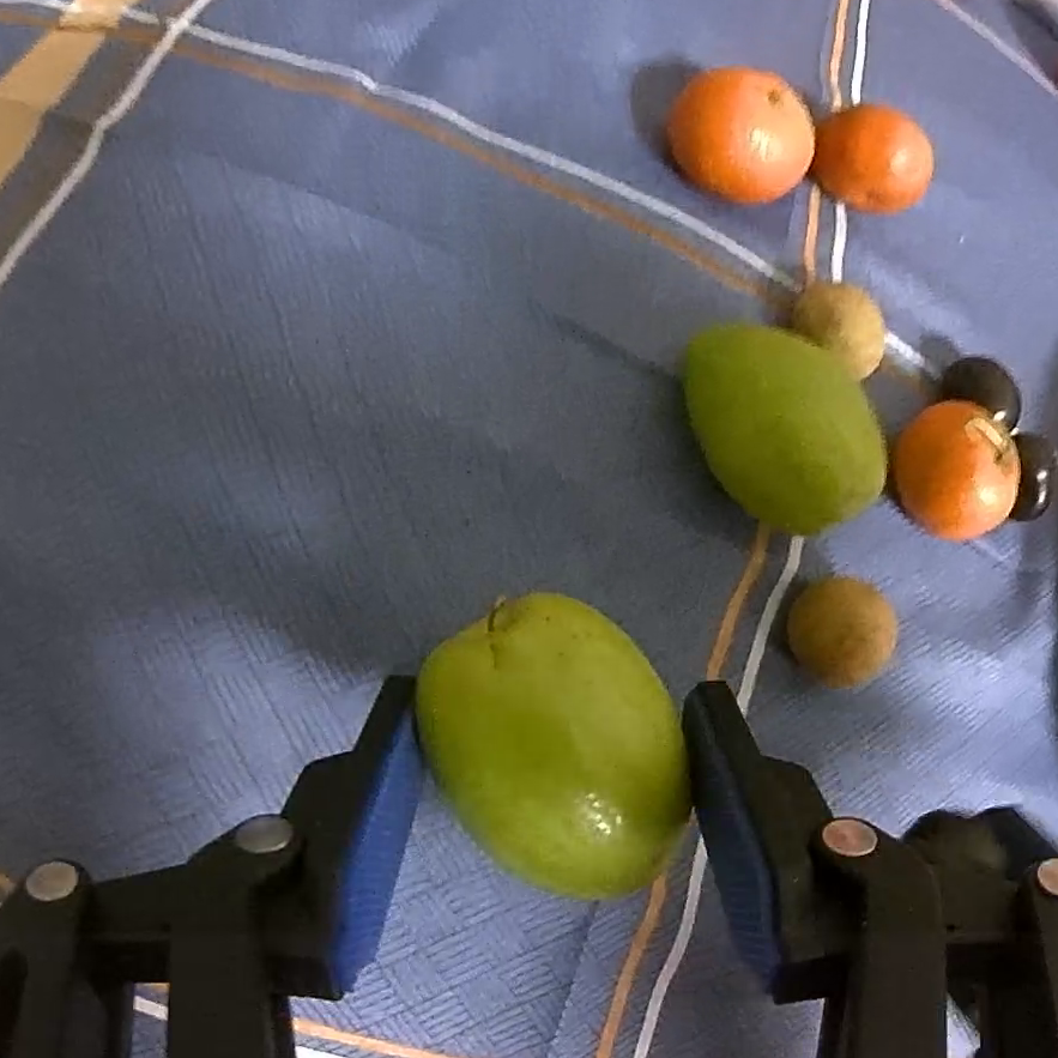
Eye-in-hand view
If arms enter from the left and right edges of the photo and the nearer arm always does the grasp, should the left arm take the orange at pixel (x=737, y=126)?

No

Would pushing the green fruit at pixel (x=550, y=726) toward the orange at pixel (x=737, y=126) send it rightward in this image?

Yes

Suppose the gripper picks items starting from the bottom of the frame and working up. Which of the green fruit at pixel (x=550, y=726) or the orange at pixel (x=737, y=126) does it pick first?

The green fruit

